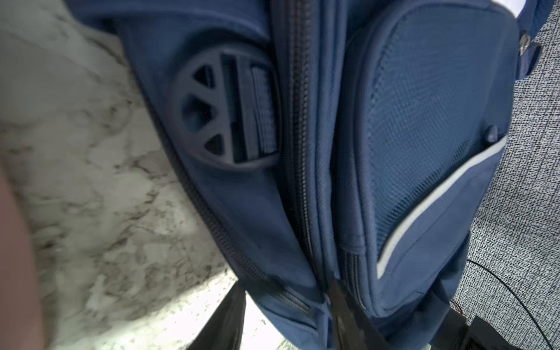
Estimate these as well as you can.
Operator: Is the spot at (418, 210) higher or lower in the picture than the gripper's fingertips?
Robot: higher
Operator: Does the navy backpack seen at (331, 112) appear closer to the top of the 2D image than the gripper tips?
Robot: yes
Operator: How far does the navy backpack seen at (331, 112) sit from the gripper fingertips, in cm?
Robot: 7.8 centimeters
